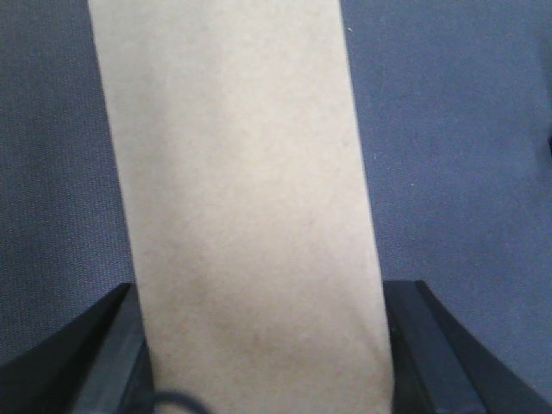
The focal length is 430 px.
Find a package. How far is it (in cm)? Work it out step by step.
Position in the image: (234, 155)
Edges: (128, 223), (365, 187)
Size in the image = √((365 − 128)² + (223 − 187)²) = 240 px
Physical size ≈ 4.9 cm
Distance from the camera = focal length × physical size ÷ size in the image = 430 × 4.9 ÷ 240 = 8.8 cm
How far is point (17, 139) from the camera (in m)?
0.273
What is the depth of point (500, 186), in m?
0.404
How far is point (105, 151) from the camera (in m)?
0.287
